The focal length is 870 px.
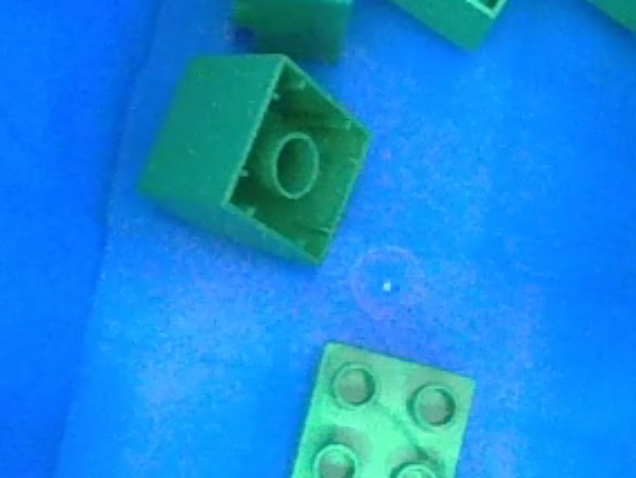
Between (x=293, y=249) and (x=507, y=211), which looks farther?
(x=507, y=211)

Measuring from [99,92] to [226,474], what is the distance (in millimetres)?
83

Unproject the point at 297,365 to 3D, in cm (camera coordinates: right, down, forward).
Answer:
(-0.4, 2.8, 19.0)

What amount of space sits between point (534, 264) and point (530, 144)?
0.028 metres

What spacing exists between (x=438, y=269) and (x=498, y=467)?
1.81 inches

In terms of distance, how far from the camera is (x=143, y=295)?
0.190 m

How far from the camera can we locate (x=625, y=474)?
0.623 feet

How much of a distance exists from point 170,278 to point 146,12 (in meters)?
0.056

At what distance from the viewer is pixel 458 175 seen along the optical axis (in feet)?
0.658

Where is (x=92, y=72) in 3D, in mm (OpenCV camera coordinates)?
(-41, -29, 160)

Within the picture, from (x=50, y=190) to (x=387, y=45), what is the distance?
0.090 metres

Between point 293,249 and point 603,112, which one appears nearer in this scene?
point 293,249

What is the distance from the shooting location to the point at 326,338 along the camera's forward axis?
19.1 centimetres

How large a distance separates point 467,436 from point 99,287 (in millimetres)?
87

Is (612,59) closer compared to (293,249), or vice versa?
(293,249)

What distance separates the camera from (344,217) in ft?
0.644

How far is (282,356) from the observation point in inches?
7.47

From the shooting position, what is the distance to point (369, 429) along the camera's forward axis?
17.0 cm

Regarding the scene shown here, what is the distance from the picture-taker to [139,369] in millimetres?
187

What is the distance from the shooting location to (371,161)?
199 millimetres

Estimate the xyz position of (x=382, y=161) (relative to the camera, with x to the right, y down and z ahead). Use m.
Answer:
(0.014, -0.017, 0.200)
